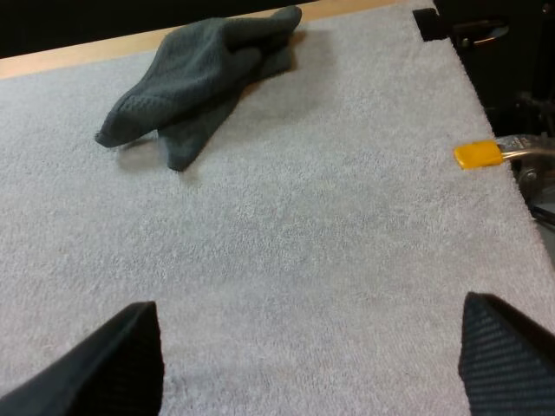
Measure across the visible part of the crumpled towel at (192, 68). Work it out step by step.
Physical size ≈ 10.8 cm
Endpoints: (163, 39), (233, 111)
Apparent size = √((233 − 163)² + (111 − 39)²) = 100 px
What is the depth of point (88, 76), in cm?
62.8
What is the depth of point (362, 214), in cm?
41.3
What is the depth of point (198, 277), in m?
0.398
